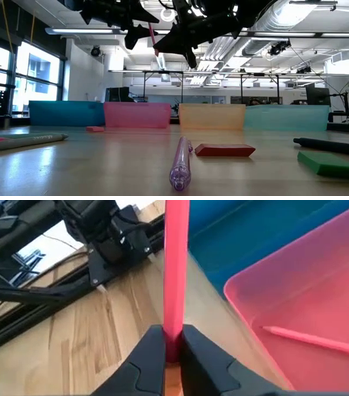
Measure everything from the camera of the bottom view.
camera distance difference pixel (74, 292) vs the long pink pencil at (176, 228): 42.8 cm.
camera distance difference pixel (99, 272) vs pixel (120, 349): 10.4 cm.
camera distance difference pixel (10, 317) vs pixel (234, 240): 11.6 cm.
